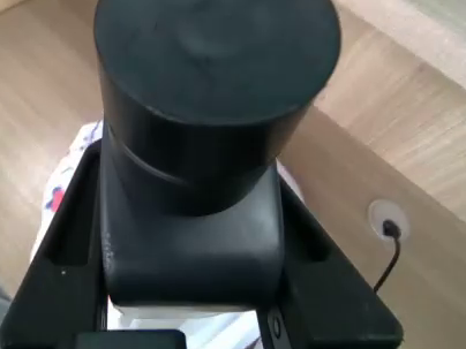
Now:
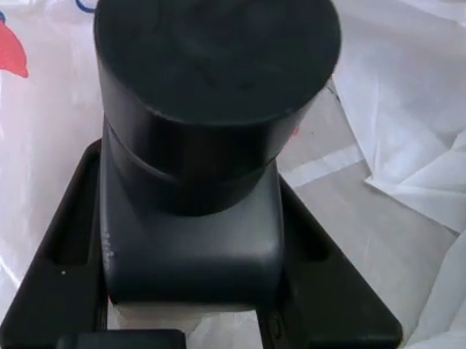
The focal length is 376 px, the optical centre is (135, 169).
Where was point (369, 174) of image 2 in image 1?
hidden
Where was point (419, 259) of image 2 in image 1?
hidden
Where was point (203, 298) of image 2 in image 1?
on the gripper
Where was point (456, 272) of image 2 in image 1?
hidden
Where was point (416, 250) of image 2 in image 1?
hidden
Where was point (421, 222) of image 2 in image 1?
hidden
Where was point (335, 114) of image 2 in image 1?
hidden
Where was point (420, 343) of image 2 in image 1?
hidden
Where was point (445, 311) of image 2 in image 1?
hidden
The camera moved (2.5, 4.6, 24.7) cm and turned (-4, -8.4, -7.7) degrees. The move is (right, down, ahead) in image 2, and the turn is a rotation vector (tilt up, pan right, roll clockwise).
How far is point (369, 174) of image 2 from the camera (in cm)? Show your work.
Same point in image 1: hidden, so can't triangulate
Depth: about 17.6 cm
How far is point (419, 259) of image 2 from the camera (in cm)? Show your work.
Same point in image 1: hidden, so can't triangulate
Depth: about 15.8 cm
